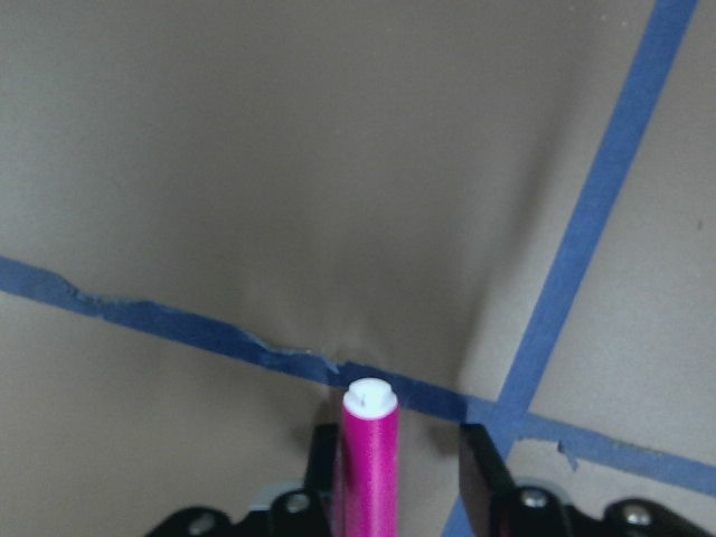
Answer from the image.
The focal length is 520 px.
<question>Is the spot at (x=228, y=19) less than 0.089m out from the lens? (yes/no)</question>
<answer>no</answer>
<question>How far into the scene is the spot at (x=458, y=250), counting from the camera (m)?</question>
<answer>I'd say 0.145m.</answer>
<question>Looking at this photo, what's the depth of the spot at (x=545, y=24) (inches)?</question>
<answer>Roughly 5.1in from the viewpoint.</answer>
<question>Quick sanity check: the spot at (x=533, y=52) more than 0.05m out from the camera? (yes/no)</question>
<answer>yes</answer>
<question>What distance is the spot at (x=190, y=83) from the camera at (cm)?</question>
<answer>About 13.4cm from the camera.</answer>
